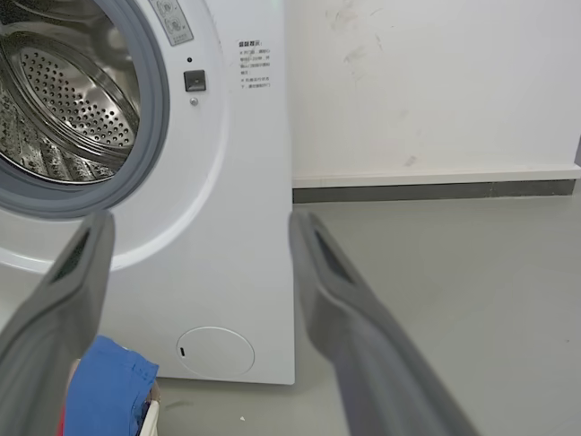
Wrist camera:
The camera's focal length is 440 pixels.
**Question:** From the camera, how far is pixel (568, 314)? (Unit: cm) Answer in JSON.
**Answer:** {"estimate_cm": 85.8}

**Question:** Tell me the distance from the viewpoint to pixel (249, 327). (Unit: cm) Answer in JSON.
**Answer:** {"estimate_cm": 61.7}

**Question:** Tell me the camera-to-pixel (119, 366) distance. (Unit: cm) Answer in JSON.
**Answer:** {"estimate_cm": 49.6}

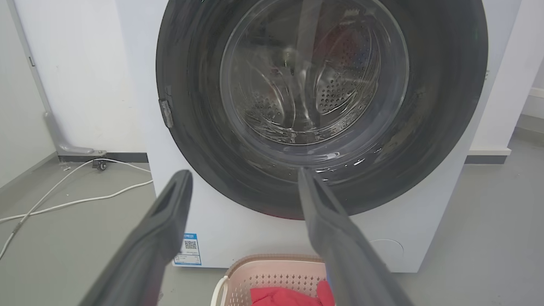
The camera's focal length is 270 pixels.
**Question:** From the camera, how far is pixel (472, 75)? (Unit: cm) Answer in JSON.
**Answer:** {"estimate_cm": 39.1}

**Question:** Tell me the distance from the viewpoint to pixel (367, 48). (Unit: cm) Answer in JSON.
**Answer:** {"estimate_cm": 44.1}

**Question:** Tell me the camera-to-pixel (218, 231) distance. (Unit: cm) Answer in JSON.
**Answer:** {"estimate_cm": 59.8}

